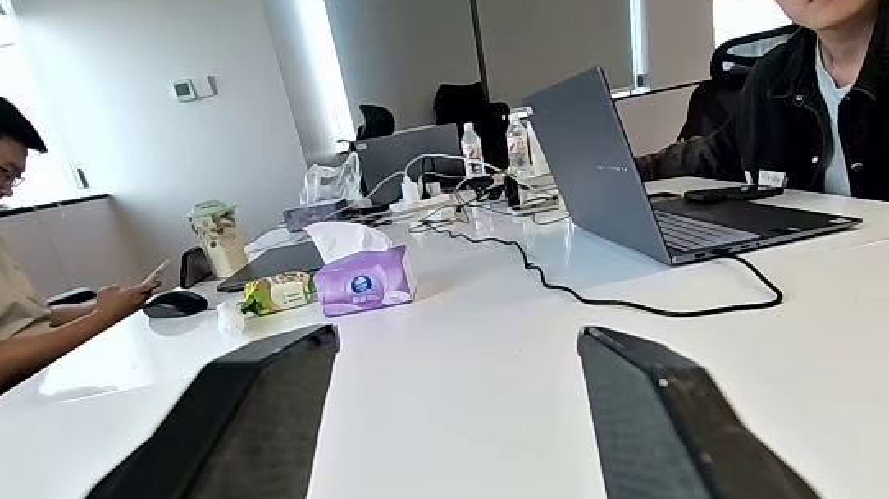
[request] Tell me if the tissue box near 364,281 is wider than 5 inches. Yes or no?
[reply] No
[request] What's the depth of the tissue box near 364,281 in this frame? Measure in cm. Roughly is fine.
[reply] About 66 centimetres
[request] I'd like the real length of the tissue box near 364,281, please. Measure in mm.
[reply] About 127 millimetres
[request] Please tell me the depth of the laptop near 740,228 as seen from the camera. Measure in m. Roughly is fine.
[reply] About 0.69 metres
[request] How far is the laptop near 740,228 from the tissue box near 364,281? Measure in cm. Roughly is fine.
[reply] About 52 centimetres
